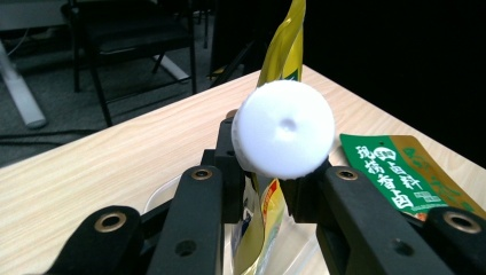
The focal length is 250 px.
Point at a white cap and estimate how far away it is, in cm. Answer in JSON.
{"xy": [282, 128], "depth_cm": 6.6}
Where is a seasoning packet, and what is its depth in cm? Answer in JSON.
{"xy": [392, 157], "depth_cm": 36.0}
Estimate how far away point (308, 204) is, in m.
0.086
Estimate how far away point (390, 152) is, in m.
0.366
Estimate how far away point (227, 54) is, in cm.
138.1
